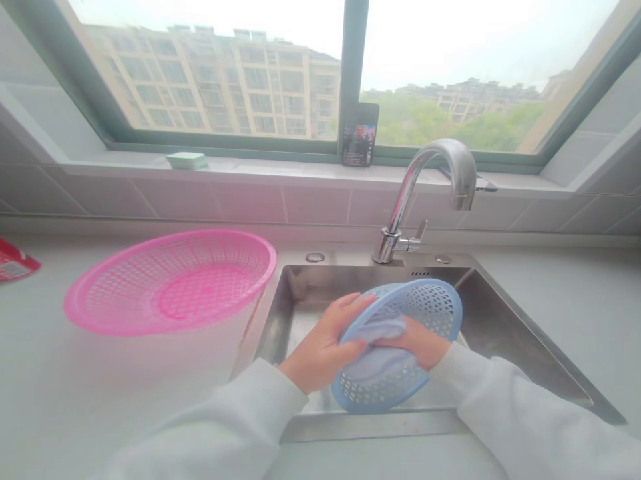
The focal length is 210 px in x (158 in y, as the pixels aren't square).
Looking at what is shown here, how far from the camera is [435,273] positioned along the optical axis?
891 mm

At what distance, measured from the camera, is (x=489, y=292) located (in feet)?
1.37

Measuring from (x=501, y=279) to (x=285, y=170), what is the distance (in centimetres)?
68.7

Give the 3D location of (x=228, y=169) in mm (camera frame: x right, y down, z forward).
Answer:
(-194, -203, 488)

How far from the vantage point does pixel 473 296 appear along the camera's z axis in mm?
464

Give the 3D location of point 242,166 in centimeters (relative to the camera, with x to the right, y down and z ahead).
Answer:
(-17.3, -22.2, 50.9)

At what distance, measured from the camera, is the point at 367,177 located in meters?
0.47

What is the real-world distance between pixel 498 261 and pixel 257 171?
702mm

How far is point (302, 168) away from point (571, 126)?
65.4cm

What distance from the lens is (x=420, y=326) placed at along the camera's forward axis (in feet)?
0.89

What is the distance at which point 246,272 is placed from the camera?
0.47 meters

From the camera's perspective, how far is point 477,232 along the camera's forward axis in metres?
0.54

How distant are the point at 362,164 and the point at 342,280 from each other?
21.36 inches

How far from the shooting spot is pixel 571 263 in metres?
0.49

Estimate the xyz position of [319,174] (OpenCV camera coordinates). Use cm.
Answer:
(0.0, -19.2, 47.2)

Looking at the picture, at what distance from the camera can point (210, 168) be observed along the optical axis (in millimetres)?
497
